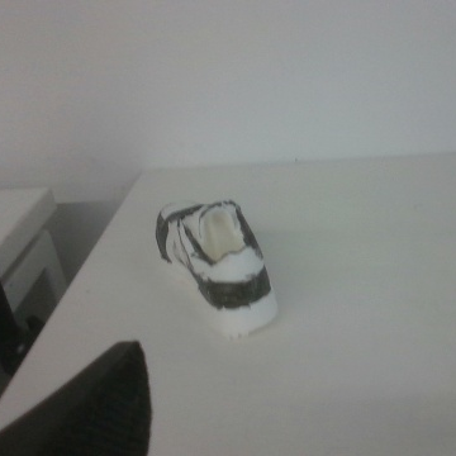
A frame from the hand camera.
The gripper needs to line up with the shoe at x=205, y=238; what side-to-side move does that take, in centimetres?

7.3 cm left

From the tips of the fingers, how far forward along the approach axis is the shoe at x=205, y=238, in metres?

roughly 0.256 m

